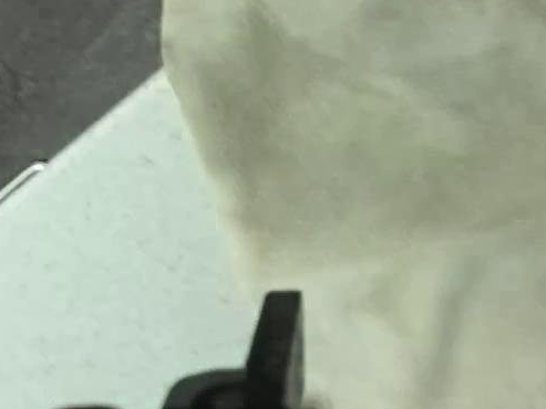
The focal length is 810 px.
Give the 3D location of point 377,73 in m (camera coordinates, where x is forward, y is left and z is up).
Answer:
(0.272, -0.035, 0.044)

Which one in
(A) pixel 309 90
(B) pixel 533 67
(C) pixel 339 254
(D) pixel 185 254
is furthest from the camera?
(D) pixel 185 254

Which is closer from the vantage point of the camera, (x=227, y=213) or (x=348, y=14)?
(x=348, y=14)

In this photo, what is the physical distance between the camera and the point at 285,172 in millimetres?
303

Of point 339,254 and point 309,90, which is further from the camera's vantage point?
point 339,254

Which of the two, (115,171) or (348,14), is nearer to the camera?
(348,14)

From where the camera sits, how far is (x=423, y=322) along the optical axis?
309 mm

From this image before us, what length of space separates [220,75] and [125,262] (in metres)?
0.10

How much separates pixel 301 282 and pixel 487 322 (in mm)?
74

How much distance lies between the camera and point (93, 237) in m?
0.35

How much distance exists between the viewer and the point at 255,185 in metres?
0.31

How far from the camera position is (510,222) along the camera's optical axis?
277 millimetres

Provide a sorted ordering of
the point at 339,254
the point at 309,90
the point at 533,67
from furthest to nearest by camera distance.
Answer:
the point at 339,254 > the point at 309,90 > the point at 533,67

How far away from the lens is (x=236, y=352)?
35.0 cm

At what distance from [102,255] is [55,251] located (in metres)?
0.02

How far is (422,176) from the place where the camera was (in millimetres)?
282

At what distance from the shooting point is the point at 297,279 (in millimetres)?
321

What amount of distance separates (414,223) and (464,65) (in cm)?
6.2

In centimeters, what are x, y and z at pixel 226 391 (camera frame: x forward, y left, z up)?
(11.7, 0.6, -2.7)

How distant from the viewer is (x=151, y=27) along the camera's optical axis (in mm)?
1387

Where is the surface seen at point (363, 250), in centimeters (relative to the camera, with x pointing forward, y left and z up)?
(30.4, -3.5, -1.7)

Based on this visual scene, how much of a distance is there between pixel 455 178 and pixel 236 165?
8.3cm
